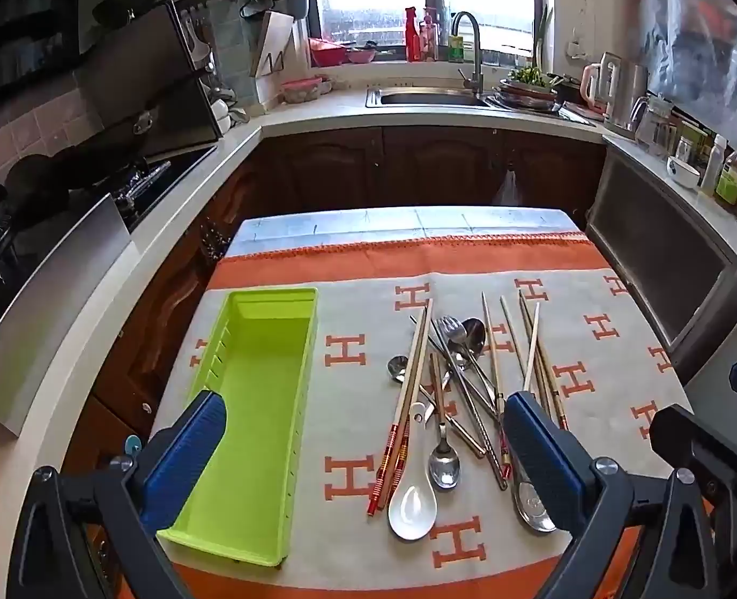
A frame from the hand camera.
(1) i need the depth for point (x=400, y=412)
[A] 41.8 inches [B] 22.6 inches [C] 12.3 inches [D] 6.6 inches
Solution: C
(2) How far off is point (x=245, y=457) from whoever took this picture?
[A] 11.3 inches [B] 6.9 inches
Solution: A
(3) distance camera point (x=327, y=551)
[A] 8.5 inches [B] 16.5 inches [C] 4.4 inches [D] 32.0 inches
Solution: A
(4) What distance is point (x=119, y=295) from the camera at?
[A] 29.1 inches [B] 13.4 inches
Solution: B
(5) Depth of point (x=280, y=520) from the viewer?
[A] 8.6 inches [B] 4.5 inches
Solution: A
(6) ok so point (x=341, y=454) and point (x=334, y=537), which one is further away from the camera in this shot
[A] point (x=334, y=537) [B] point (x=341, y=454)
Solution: B
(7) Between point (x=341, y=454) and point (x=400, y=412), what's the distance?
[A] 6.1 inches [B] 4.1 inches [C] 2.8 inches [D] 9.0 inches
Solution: C
